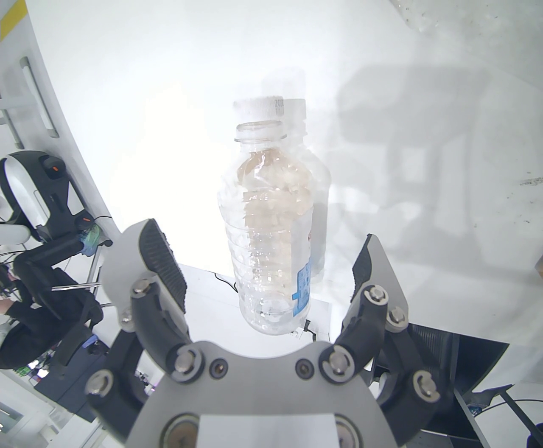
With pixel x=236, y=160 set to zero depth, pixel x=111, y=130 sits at 40 mm.
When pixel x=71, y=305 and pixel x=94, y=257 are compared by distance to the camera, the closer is pixel x=71, y=305.
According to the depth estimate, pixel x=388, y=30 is 97 mm from the camera.
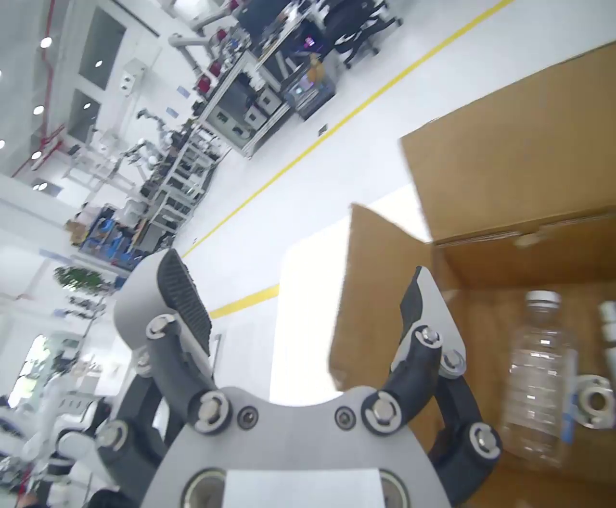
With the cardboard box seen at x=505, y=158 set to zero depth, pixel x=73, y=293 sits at 4940 mm.
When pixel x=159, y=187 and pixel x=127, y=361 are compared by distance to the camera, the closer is pixel x=127, y=361.
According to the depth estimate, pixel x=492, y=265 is 274 mm from the camera.
